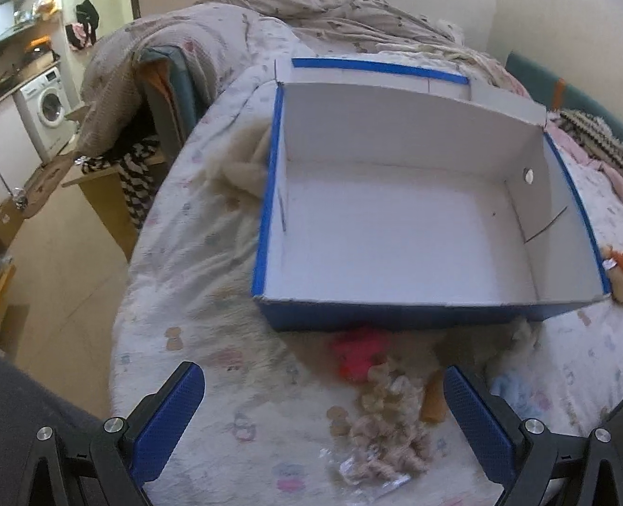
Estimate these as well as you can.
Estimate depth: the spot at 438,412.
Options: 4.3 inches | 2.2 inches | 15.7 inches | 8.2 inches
8.2 inches
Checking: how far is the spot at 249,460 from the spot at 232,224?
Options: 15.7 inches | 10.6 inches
10.6 inches
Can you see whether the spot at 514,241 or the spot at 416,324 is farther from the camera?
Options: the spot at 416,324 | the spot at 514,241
the spot at 514,241
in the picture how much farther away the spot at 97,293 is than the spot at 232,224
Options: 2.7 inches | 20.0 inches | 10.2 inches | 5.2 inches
20.0 inches
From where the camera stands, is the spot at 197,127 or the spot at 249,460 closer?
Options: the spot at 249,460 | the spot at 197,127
the spot at 249,460
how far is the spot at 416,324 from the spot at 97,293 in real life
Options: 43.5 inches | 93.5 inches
43.5 inches
